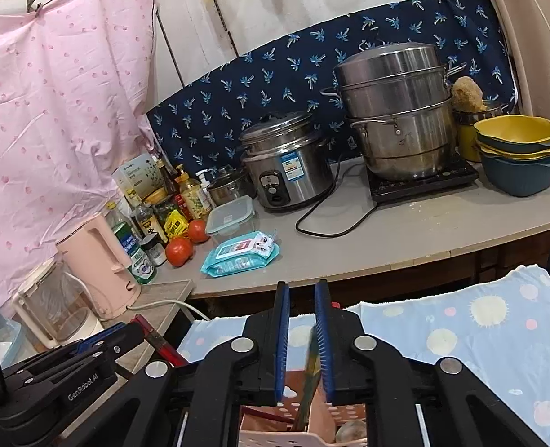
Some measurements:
<question>How much distance separates the camera from the surface at <346, 179>? Answer in a sentence.</question>
<answer>The range from the camera to the surface at <346, 179> is 35.2 in.</answer>
<question>Distance to the surface at <118, 105> exceeds distance to the surface at <430, 171> by how much? Answer in a sentence.</question>
<answer>The front-to-back separation from the surface at <430, 171> back to the surface at <118, 105> is 12.0 in.</answer>
<question>Can you tell me which is farther away, the surface at <113, 224> or the surface at <318, 249>? Answer in a sentence.</question>
<answer>Of the pair the surface at <113, 224> and the surface at <318, 249>, the one farther out is the surface at <113, 224>.</answer>
<question>Please determine whether the surface at <318, 208> is closer to the camera than the surface at <223, 337>.</question>
<answer>No</answer>
